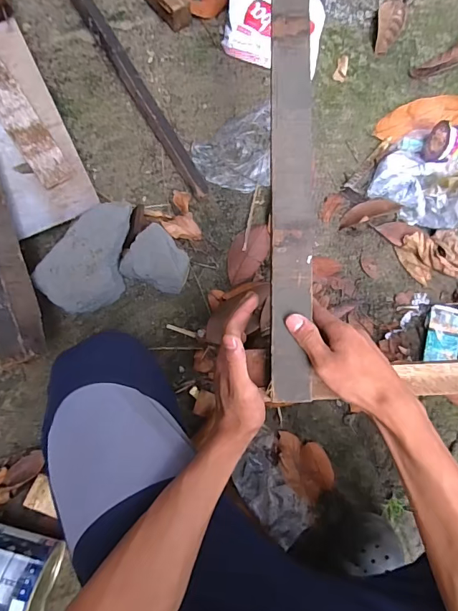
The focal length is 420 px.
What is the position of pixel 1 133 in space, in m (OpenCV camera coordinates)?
(-0.354, -0.267, 0.677)

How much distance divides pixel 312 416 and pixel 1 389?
510mm

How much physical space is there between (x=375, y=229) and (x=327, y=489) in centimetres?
45.7

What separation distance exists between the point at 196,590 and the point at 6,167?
642 mm

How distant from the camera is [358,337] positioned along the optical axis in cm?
40.5

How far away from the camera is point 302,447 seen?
68.9 centimetres

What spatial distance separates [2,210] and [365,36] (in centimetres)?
71.4

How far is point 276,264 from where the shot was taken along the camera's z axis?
0.437 m

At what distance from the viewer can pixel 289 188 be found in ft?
1.449

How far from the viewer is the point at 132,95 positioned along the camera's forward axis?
0.744 metres

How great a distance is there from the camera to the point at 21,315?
58.2 cm

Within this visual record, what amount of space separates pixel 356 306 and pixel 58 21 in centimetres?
74.0

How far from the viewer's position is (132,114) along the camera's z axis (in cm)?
76.5

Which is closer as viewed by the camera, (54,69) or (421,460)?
(421,460)

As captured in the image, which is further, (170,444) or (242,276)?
(242,276)

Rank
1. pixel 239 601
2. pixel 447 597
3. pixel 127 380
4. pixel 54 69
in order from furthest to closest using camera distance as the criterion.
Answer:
pixel 54 69 > pixel 127 380 > pixel 239 601 > pixel 447 597

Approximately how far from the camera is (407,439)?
13.83 inches

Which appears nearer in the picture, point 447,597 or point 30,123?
point 447,597

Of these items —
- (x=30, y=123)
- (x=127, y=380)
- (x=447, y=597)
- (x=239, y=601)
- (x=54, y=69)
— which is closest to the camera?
(x=447, y=597)

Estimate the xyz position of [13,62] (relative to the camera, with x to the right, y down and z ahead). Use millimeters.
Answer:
(-344, -389, 699)

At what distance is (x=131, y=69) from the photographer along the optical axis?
73.3cm

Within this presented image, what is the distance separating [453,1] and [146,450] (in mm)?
970

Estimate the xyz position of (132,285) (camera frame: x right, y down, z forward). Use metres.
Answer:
(-0.161, -0.032, 0.717)
